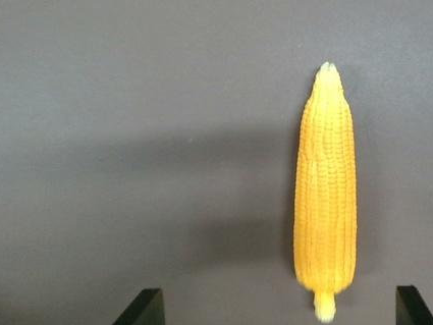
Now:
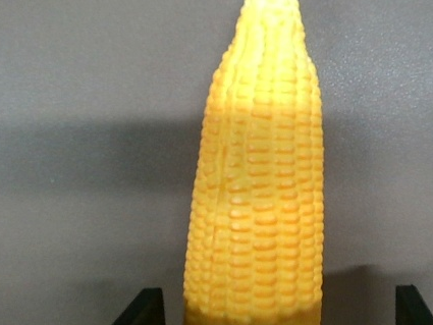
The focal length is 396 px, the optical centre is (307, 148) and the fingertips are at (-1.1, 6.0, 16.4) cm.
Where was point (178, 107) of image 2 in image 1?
[282, 124]
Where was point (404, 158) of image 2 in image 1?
[394, 143]
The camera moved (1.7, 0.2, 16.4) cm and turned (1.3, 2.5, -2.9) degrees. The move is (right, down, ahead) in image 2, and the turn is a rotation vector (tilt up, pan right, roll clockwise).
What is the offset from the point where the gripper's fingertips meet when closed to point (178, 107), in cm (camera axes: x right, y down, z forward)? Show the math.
In image 1: (282, 124)
Lens distortion: small
With the camera's turn undone = (282, 124) rotated by (-1.3, -2.5, 2.9) degrees = (266, 131)
Disparity in x = 266 - 178 = 88 px
Pixels from centre = 266 - 307 = -41 px
Depth = (focal length * move right - pixels from centre * move ahead) / disparity = (396 * 1.7 - (-41) * 16.4) / 88 = (673.2 - (-672.4)) / 88 = 1345.6 / 88 = 15.3 cm
Right of the camera = (x - centre x) * depth / focal length = (178 - 307) * 15.3 / 396 = -5.0 cm
Down from the camera = (y - centre y) * depth / focal length = (107 - 148) * 15.3 / 396 = -1.6 cm
Offset = (right, down, depth) - fingertips = (-5.0, -1.6, 15.3) - (-1.1, 6.0, 16.4) = (-3.9, -7.6, -1.1) cm
Between the fingers? no
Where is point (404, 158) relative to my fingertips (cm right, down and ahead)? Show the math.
In image 1: (394, 143)
Lens distortion: small
With the camera's turn undone = (394, 143) rotated by (-1.3, -2.5, 2.9) degrees = (376, 156)
Disparity in x = 376 - 404 = -28 px
Pixels from centre = 376 - 307 = 69 px
Depth = (focal length * move right - pixels from centre * move ahead) / disparity = (396 * 1.7 - 69 * 16.4) / (-28) = (673.2 - 1131.6) / (-28) = -458.4 / (-28) = 16.4 cm
Right of the camera = (x - centre x) * depth / focal length = (404 - 307) * 16.4 / 396 = 4.0 cm
Down from the camera = (y - centre y) * depth / focal length = (158 - 148) * 16.4 / 396 = 0.4 cm
Offset = (right, down, depth) - fingertips = (4.0, 0.4, 16.4) - (-1.1, 6.0, 16.4) = (5.1, -5.6, 0.0) cm
Between the fingers? no
